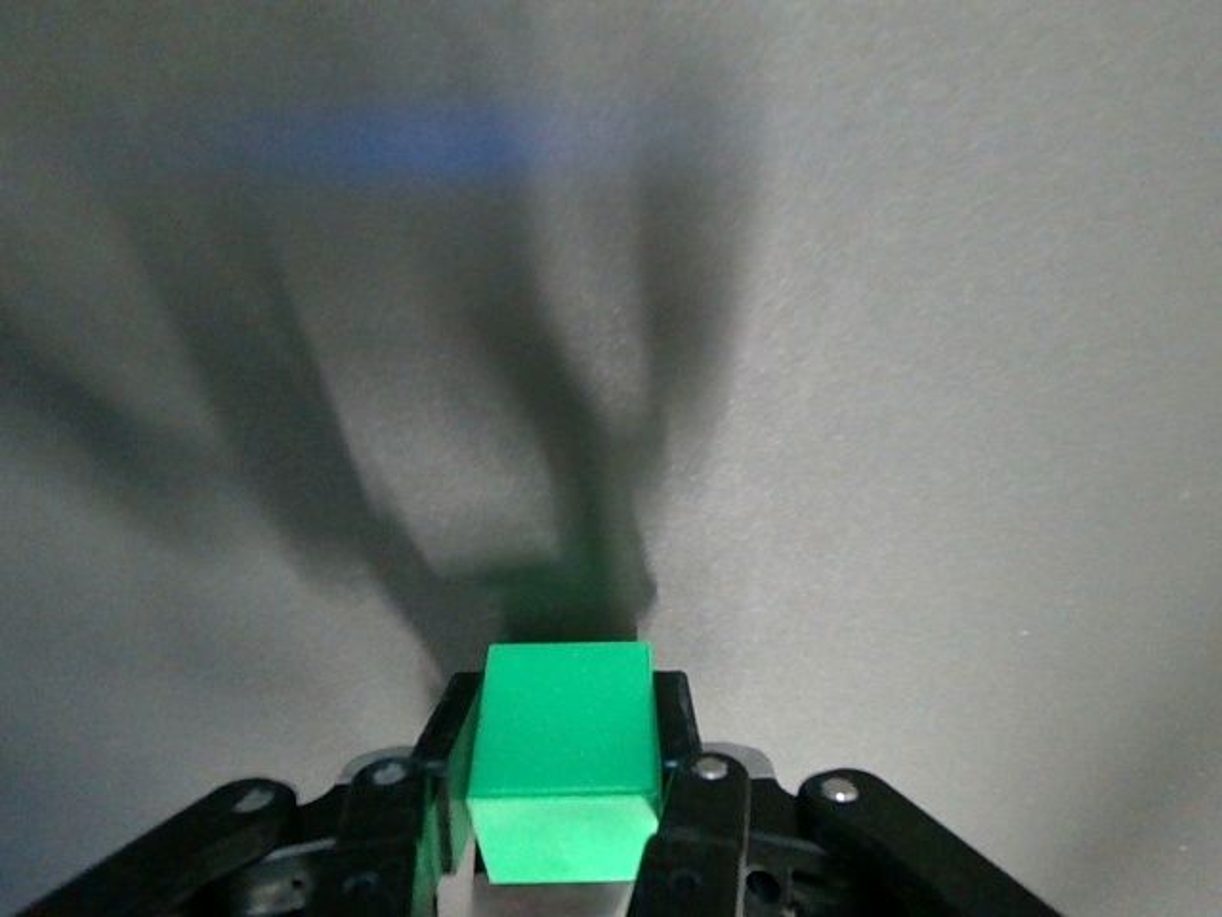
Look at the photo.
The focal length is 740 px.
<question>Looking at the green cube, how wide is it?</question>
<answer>33 millimetres</answer>
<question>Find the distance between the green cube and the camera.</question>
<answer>131 millimetres</answer>
